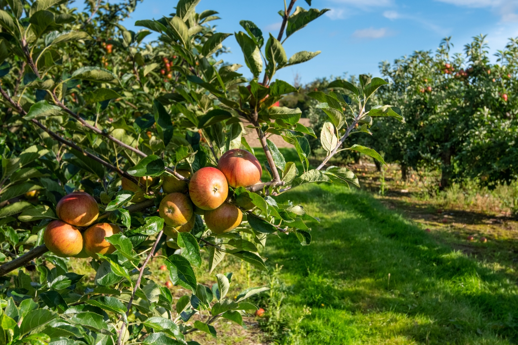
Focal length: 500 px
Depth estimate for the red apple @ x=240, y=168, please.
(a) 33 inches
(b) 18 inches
a
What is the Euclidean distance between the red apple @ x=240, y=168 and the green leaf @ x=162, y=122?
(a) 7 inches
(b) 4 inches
a
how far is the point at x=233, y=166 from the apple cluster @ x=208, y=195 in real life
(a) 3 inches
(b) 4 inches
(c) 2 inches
a
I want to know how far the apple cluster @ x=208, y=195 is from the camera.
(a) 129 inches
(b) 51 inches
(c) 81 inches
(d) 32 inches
d
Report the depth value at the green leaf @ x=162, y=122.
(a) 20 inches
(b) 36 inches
b
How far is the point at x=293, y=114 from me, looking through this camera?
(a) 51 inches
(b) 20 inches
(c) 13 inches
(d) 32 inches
d
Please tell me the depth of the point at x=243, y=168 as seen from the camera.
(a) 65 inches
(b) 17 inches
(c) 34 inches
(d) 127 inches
c
